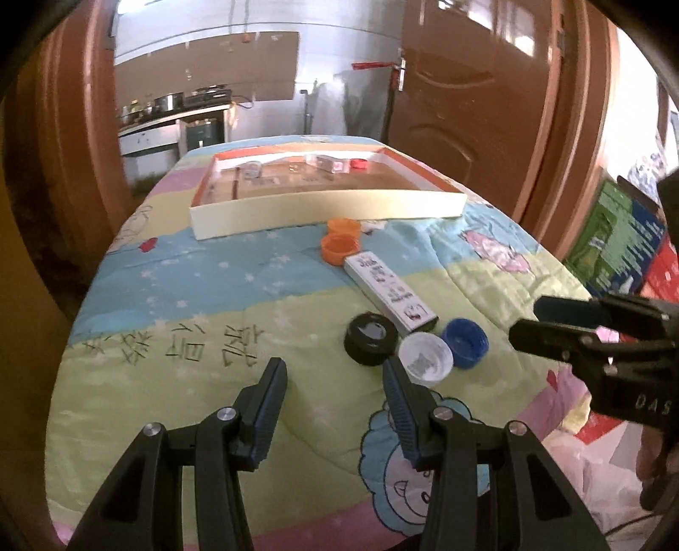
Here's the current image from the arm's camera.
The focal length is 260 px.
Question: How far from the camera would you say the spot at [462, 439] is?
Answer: Looks like 0.061 m.

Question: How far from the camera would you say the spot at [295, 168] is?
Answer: Looks like 0.353 m.

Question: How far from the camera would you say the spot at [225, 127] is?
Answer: Looks like 1.299 m.

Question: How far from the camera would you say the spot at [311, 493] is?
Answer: Looks like 0.086 m.

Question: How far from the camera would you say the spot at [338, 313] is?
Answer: Looks like 0.162 m.

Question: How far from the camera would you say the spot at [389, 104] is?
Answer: Looks like 1.038 m.

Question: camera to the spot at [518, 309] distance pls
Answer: 0.177 m.

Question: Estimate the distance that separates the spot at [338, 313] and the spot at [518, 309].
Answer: I get 0.150 m.

